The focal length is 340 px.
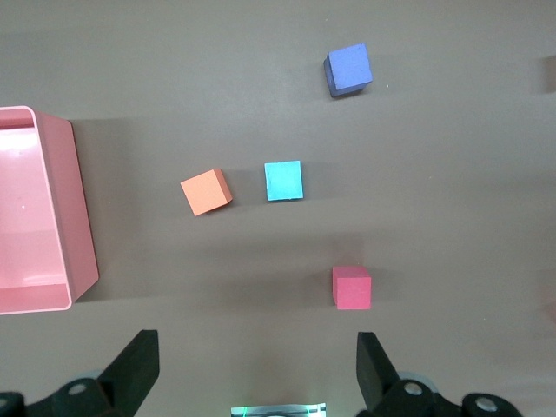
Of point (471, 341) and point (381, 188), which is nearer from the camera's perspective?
point (381, 188)

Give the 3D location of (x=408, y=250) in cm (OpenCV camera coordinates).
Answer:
(24.0, 7.2, 63.1)

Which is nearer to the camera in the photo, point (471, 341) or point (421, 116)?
point (421, 116)

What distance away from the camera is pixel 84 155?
23.69 inches

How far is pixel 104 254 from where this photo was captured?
24.93 inches

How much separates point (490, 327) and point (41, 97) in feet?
3.082

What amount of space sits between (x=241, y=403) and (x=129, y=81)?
0.655m

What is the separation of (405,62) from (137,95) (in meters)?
0.467

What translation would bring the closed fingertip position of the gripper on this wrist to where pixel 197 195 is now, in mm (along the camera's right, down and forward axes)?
(-126, -89, 389)

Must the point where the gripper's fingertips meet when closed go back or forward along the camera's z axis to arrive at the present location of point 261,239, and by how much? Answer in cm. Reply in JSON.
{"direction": "forward", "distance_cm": 46.3}

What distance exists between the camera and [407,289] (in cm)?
64.4

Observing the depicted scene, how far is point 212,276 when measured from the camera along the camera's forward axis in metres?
0.640

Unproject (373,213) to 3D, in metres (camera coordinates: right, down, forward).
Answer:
(0.171, 0.002, 0.619)

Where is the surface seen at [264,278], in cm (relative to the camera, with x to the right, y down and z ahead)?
(-3.1, 12.6, 64.1)

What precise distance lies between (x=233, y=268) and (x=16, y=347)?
18.39 inches

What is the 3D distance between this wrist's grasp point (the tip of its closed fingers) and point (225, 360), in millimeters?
567

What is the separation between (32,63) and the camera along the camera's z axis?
22.65 inches

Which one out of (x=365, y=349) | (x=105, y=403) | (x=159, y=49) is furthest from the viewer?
(x=159, y=49)

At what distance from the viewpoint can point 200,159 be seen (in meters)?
0.603

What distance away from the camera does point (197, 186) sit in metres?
0.551

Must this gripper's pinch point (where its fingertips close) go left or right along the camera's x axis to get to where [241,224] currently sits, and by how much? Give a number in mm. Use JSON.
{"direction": "left", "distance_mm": 61}

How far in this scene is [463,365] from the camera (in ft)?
2.201

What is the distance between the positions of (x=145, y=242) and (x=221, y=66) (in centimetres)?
34.7

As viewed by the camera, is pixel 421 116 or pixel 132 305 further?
pixel 132 305

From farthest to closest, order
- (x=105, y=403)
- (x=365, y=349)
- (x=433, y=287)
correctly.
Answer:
(x=433, y=287), (x=365, y=349), (x=105, y=403)

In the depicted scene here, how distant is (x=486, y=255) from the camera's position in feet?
2.074

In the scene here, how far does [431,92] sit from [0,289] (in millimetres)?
871
